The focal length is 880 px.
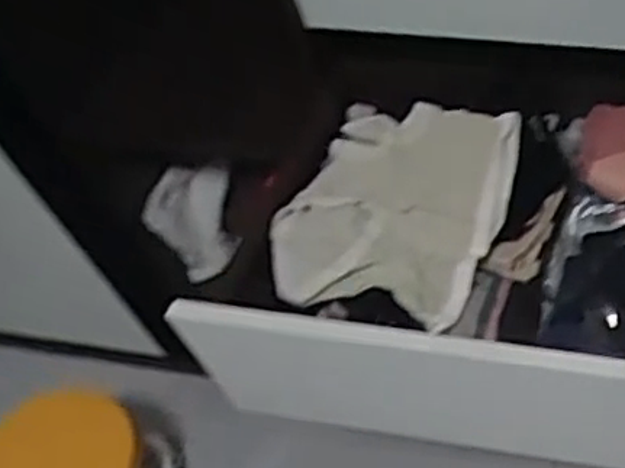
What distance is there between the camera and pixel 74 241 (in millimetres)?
1506

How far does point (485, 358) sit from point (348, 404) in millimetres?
195

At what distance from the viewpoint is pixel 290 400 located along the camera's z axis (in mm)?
954

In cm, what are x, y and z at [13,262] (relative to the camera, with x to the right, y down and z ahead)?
(-46.1, 5.0, 162.7)

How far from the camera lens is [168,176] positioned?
1.543 m

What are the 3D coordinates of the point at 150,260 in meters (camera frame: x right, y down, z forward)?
(-0.253, 0.046, 1.601)

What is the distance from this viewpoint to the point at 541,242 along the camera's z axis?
0.920 metres

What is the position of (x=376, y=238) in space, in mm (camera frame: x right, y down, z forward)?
(67, 5, 904)

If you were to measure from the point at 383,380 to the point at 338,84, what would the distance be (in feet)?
1.459

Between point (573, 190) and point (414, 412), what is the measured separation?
0.294 m

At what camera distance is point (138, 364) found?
1.749 metres

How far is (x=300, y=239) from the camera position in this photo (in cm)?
96.9

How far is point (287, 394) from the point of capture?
3.105 ft

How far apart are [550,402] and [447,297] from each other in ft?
0.509

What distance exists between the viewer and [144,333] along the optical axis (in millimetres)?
1676

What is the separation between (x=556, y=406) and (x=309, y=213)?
34.5cm

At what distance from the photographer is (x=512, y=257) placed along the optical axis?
909 mm

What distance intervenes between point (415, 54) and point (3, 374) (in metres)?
1.197
